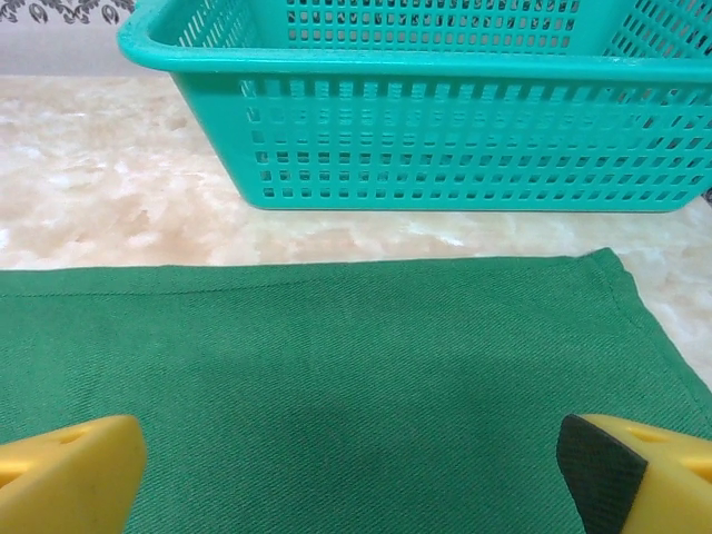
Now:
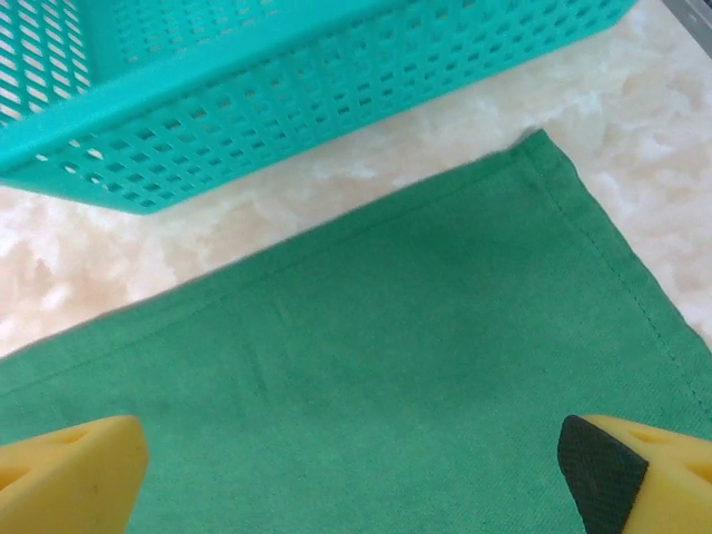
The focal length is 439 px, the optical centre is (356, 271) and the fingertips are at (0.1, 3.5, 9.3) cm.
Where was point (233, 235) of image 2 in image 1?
[323, 246]
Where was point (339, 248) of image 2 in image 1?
[418, 278]
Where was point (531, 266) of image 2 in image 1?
[588, 341]
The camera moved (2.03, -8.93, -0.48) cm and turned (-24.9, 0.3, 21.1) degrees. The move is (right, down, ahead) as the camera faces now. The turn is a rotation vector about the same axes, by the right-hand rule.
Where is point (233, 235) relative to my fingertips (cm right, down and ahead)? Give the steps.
Same point in image 1: (323, 246)
Lens distortion: small
Corrected for the turn = (323, 246) rotated by (24.9, -0.3, -21.1) degrees = (271, 58)
Parallax in y = 58 - 235 = -177 px
Pixels from centre = 58 - 271 = -213 px
Depth = (focal length * move down - pixels from centre * move ahead) / parallax = (439 * (-8.93) - (-213) * (-0.48)) / (-177) = (-3920.27 - 102.24) / (-177) = -4022.51 / (-177) = 22.7 cm
Right of the camera = (x - centre x) * depth / focal length = (233 - 356) * 22.7 / 439 = -6.4 cm
Down from the camera = (y - centre y) * depth / focal length = (235 - 271) * 22.7 / 439 = -1.9 cm
Offset = (right, down, depth) - fingertips = (-6.4, -1.9, 22.7) - (0.1, 3.5, 9.3) = (-6.5, -5.4, 13.4) cm
Between the fingers? no
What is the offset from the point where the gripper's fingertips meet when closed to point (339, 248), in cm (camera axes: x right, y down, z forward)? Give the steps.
Same point in image 1: (418, 278)
Lens distortion: small
Corrected for the turn = (418, 278) rotated by (24.9, -0.3, -21.1) degrees = (383, 54)
Parallax in y = 54 - 248 = -194 px
Pixels from centre = 54 - 271 = -217 px
Depth = (focal length * move down - pixels from centre * move ahead) / parallax = (439 * (-8.93) - (-217) * (-0.48)) / (-194) = (-3920.27 - 104.16) / (-194) = -4024.43 / (-194) = 20.7 cm
Right of the camera = (x - centre x) * depth / focal length = (339 - 356) * 20.7 / 439 = -0.8 cm
Down from the camera = (y - centre y) * depth / focal length = (248 - 271) * 20.7 / 439 = -1.1 cm
Offset = (right, down, depth) - fingertips = (-0.8, -1.1, 20.7) - (0.1, 3.5, 9.3) = (-0.9, -4.6, 11.4) cm
Between the fingers? no
